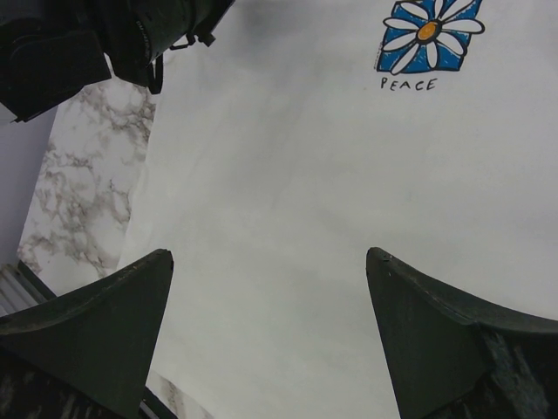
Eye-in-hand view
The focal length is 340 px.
Distance from the claw tips to the fabric @ (337, 128) is estimated at 21.6 cm.
